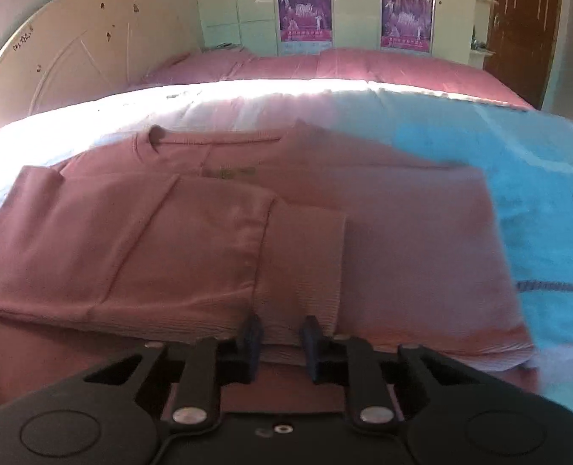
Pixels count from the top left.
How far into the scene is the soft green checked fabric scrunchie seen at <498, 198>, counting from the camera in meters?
I can't see the soft green checked fabric scrunchie here.
